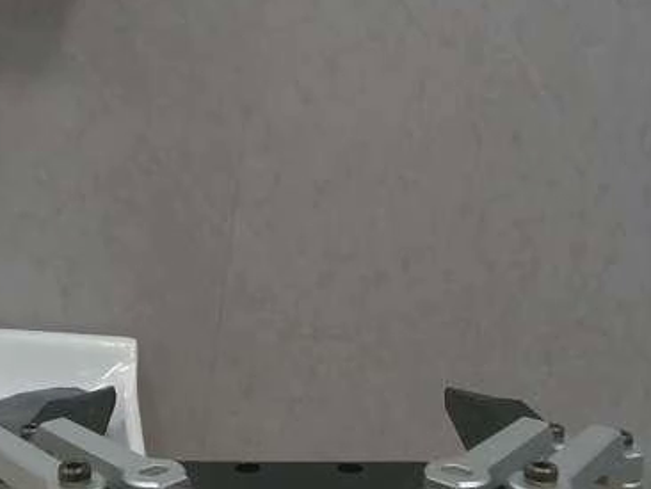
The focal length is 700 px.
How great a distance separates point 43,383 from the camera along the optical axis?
2.023 feet

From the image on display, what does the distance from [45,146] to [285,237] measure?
254mm

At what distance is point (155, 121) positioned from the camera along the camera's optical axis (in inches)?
25.71

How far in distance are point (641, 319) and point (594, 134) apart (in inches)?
9.32

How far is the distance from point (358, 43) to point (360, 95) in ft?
0.168

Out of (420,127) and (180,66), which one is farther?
(420,127)

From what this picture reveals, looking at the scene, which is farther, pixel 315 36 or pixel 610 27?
pixel 610 27

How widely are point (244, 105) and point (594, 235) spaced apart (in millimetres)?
436

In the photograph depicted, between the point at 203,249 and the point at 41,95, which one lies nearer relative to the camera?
the point at 41,95

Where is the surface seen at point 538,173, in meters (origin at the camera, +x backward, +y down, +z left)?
(-0.793, -0.079, -0.233)

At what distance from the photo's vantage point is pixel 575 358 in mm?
854

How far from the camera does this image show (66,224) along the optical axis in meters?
0.643

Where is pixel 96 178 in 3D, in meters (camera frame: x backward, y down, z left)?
(-0.645, -0.064, 0.220)

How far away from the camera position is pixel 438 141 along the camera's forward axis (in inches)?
29.48

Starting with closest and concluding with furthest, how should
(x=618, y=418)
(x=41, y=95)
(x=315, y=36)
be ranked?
(x=41, y=95), (x=315, y=36), (x=618, y=418)

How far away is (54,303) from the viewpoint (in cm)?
65.3

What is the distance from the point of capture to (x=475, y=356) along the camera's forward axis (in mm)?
813

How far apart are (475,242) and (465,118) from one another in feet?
0.451

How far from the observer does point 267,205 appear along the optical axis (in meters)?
0.706

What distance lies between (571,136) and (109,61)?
1.657 ft

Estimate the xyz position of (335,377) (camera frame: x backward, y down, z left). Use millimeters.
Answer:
(-767, 146, -9)

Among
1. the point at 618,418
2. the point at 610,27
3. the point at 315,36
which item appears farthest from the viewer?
the point at 618,418

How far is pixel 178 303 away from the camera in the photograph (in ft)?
2.280
